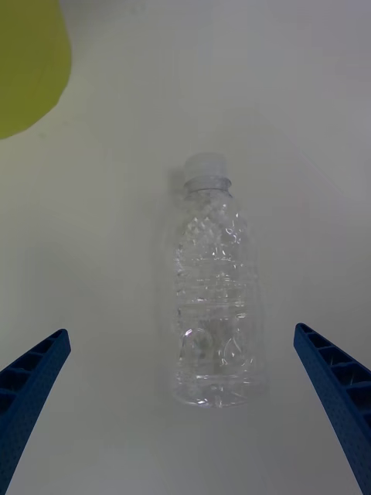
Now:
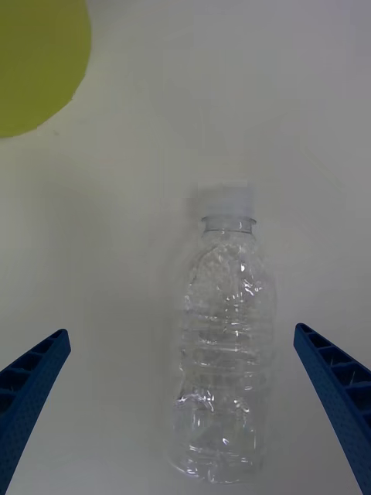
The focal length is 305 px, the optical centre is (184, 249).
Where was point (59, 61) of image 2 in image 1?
[47, 66]
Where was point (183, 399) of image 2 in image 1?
[186, 333]
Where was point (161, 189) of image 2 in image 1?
[144, 172]
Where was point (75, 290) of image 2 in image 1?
[73, 267]
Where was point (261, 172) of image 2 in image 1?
[230, 150]
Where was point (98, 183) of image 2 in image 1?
[87, 172]
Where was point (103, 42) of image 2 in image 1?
[82, 55]
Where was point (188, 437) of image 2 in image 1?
[194, 368]
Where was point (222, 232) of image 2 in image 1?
[203, 191]
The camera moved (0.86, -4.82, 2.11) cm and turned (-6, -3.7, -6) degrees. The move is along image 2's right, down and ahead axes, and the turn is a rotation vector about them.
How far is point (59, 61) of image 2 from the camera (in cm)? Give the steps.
Same point in image 1: (47, 66)
Lens distortion: small
Corrected for the turn = (47, 66) rotated by (6, 3.7, 6) degrees = (83, 12)
Shift in y = 12 - 61 = -49 px
Pixels from centre = 12 - 249 = -237 px
Depth = (focal length × move down - pixels from centre × move ahead) / shift = (305 × (-4.82) - (-237) × 2.11) / (-49) = (-1470.1 - (-500.07)) / (-49) = -970.03 / (-49) = 19.8 cm
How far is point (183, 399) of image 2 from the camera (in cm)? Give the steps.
Same point in image 1: (186, 333)
Lens distortion: small
Corrected for the turn = (186, 333) rotated by (6, 3.7, 6) degrees = (198, 300)
Shift in y = 300 - 399 = -99 px
Pixels from centre = 300 - 249 = 51 px
Depth = (focal length × move down - pixels from centre × move ahead) / shift = (305 × (-4.82) - 51 × 2.11) / (-99) = (-1470.1 - 107.61) / (-99) = -1577.71 / (-99) = 15.9 cm
